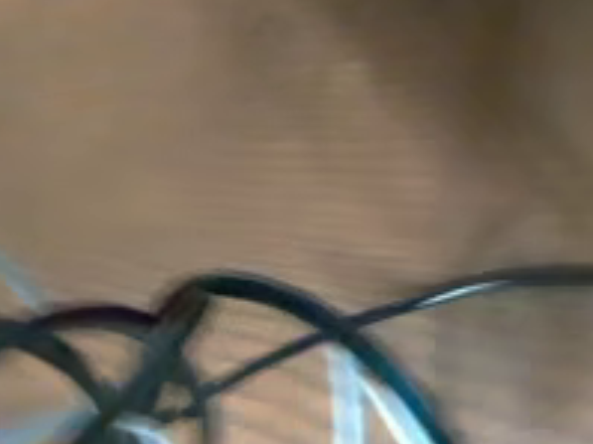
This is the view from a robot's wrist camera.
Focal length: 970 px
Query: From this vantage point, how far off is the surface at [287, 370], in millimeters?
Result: ~331 millimeters
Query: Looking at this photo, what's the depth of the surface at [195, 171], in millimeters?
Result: ~369 millimeters
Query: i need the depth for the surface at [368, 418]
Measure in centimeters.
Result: ~30.6 centimeters
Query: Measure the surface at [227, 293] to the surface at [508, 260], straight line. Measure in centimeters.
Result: ~11.7 centimeters
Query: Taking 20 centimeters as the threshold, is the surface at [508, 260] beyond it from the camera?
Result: yes
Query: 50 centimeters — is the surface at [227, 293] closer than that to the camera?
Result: yes
